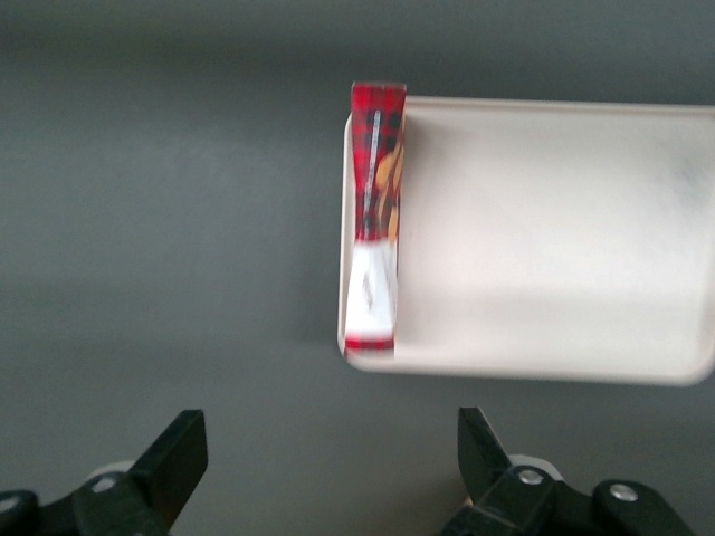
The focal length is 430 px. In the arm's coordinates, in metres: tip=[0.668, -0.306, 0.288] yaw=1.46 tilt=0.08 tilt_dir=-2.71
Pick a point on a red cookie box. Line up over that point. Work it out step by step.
Red cookie box: pixel (374, 218)
Spot straight below the gripper: (352, 318)
Gap right in the picture: about 0.018 m
Gap up in the picture: about 0.076 m
Picture right, in the arm's axes = (cos(yaw), sin(yaw)) = (cos(1.46), sin(1.46)) = (0.111, 0.994)
Picture up, in the arm's axes = (-sin(yaw), cos(yaw)) = (-0.994, 0.111)
Move = gap right * picture right + gap up * picture up = 0.018 * (0.111, 0.994) + 0.076 * (-0.994, 0.111) = (-0.074, 0.026) m
Target = tip + move = (0.668, -0.306) + (-0.074, 0.026) = (0.594, -0.280) m
Length of the move = sqrt((-0.074)^2 + 0.026^2) = 0.078 m
Lined up to begin with (within 0.02 m)? 0.078 >= 0.02, so no
